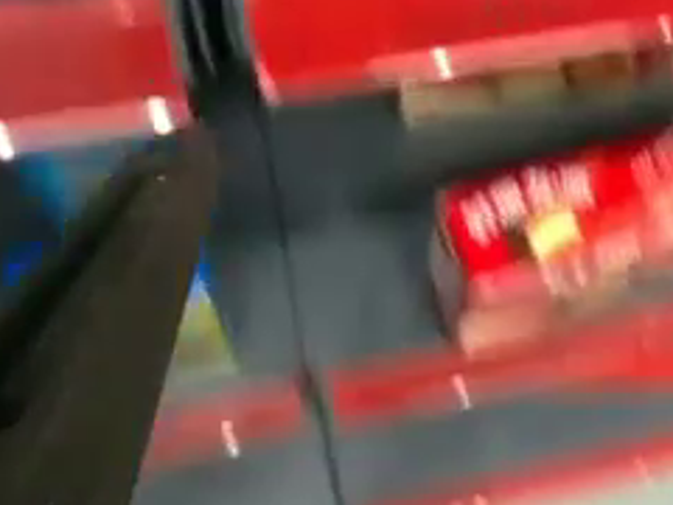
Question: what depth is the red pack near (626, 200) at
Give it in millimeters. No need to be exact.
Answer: 499 mm

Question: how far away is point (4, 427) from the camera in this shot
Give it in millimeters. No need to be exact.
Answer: 90 mm

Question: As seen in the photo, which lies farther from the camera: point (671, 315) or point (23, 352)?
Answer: point (671, 315)

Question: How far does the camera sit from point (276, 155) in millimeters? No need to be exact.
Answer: 628 mm

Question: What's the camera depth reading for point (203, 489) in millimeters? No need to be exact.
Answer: 924 mm

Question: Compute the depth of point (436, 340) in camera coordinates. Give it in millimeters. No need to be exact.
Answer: 573 mm

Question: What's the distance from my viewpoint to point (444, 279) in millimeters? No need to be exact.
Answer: 536 mm

